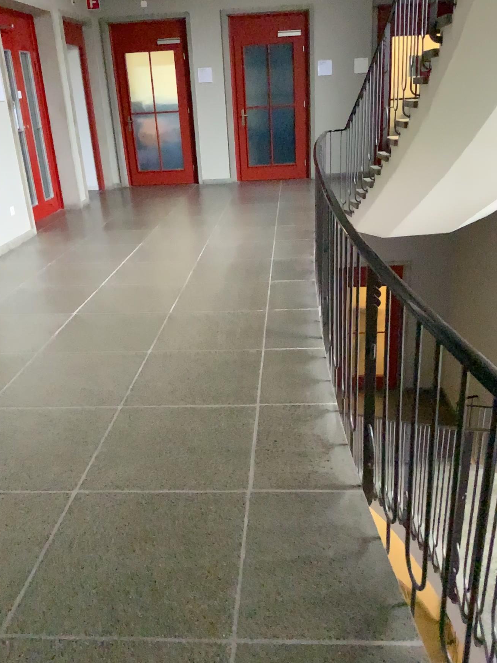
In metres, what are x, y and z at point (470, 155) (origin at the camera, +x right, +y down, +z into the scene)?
(1.66, -1.31, 4.50)

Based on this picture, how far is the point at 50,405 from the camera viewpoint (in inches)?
119

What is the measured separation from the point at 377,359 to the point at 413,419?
0.22m

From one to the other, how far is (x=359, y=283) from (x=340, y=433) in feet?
2.31

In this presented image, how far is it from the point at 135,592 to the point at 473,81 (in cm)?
344

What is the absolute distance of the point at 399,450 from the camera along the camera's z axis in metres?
1.93

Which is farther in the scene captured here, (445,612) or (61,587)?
(61,587)

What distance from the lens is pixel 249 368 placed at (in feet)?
11.0

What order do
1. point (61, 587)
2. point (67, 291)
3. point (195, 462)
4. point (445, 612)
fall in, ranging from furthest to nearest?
point (67, 291)
point (195, 462)
point (61, 587)
point (445, 612)

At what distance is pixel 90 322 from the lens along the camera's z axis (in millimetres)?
4077

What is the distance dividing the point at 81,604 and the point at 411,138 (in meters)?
3.96

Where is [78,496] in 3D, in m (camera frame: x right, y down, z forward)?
(-0.66, 0.64, 2.34)

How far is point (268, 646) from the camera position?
1.68m

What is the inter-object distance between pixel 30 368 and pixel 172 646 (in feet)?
7.05

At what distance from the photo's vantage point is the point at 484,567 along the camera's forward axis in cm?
207

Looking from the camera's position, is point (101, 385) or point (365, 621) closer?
point (365, 621)

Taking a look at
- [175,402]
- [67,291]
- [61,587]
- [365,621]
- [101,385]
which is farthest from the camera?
[67,291]

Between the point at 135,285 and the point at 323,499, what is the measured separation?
293cm

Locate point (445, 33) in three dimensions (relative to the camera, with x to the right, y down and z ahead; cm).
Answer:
(117, -178, 359)

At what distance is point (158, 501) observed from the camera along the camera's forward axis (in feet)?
7.51

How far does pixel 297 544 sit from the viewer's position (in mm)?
2048

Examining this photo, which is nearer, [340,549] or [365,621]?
[365,621]

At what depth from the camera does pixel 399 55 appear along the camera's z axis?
4.74m
